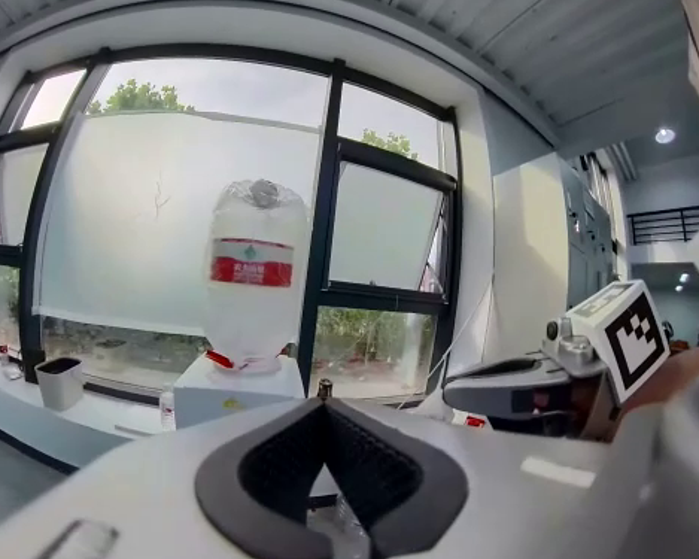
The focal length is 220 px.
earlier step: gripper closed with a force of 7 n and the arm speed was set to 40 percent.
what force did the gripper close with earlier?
it closed with a force of 7 n.
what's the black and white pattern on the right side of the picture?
it's a square printed marker, like a fiducial tag, on a white block.
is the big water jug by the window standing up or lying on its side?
it's standing up, upside down on top of a white base.
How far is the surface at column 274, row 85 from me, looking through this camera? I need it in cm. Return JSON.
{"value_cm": 112.7}
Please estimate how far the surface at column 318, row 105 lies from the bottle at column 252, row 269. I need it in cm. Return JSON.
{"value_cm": 131.6}
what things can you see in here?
gripper jaws, a large water jug, windows, a small bin, a second gripper, a printed marker, cabinets, a ceiling light
